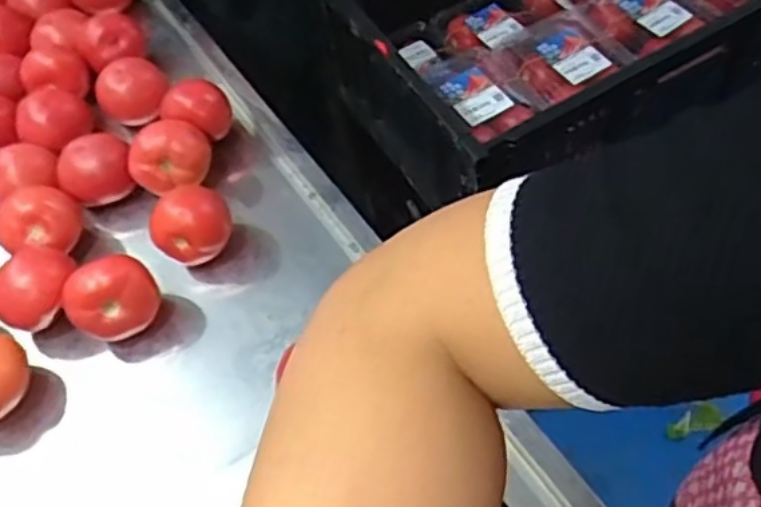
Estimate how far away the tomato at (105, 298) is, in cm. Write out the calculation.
Edge pixels: (61, 299), (161, 299)
Real size ≈ 8.3 cm
Apparent size = 161 - 61 = 100 px
Focal length ≈ 740 px
Depth = focal length * real size / apparent size = 740 * 8.3 / 100 = 61.4 cm
